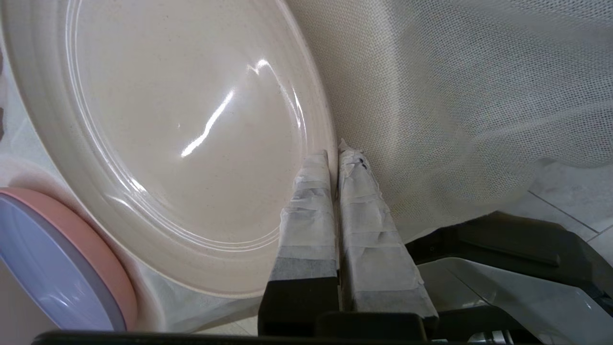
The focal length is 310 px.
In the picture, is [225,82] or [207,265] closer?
[225,82]

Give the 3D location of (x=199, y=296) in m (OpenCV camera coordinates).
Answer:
(-0.095, 0.107, 0.268)

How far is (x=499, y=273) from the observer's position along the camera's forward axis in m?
0.387

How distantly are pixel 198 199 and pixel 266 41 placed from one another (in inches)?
4.48

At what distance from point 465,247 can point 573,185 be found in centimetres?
28.7

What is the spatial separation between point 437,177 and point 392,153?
25 millimetres

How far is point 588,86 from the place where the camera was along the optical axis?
100 millimetres

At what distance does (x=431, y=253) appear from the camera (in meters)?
0.432

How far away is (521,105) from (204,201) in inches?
6.96

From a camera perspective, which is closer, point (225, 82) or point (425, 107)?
point (425, 107)

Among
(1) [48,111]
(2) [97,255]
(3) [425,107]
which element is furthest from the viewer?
(2) [97,255]

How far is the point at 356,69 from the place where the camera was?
0.384 feet

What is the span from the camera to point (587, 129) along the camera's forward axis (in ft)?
0.368

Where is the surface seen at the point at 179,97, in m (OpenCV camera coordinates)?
(-0.074, -0.044, 0.178)

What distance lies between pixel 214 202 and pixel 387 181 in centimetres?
11.6

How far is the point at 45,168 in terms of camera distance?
26.2 centimetres

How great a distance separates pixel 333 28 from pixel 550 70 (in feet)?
0.243

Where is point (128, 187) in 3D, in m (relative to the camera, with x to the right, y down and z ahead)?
(-0.128, 0.010, 0.218)

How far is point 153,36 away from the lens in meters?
0.166

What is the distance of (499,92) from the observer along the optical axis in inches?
4.39

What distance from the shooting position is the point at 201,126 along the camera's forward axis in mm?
179

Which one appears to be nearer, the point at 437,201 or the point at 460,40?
the point at 460,40

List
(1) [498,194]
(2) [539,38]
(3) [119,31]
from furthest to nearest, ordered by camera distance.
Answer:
(3) [119,31] → (1) [498,194] → (2) [539,38]
